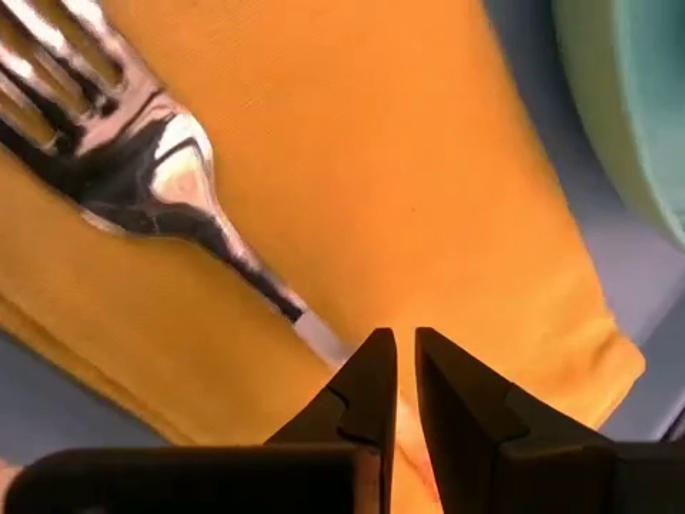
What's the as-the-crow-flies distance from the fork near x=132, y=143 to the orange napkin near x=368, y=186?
51 millimeters
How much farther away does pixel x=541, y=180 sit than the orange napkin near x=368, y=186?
27 millimeters
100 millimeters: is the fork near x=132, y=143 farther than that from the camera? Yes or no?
no
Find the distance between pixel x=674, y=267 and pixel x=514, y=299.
119 millimeters
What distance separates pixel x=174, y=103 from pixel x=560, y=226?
118 millimeters
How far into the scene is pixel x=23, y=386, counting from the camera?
90 millimeters
